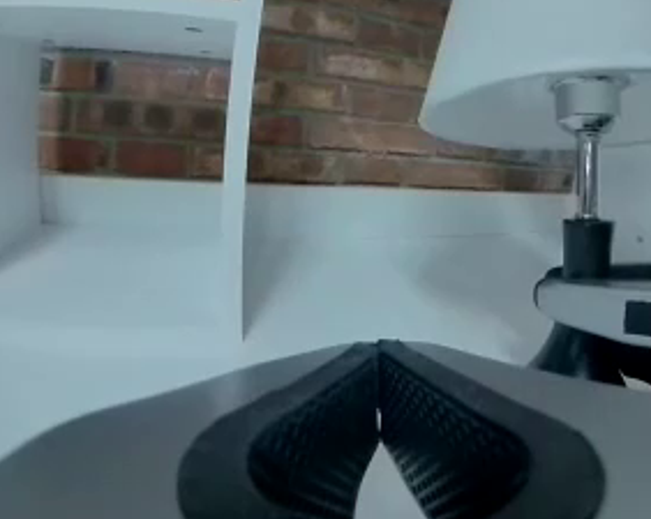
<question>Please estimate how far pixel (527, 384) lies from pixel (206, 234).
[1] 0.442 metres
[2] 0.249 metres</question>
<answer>[1] 0.442 metres</answer>
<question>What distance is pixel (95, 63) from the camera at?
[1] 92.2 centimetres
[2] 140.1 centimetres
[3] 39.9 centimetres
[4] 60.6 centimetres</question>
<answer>[3] 39.9 centimetres</answer>
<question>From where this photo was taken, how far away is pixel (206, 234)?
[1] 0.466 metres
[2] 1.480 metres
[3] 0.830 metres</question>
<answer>[1] 0.466 metres</answer>
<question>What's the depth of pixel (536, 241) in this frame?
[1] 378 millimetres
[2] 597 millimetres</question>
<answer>[2] 597 millimetres</answer>
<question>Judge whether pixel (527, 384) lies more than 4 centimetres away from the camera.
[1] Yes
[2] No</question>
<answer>[1] Yes</answer>
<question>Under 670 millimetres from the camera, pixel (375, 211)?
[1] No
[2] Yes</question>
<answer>[2] Yes</answer>
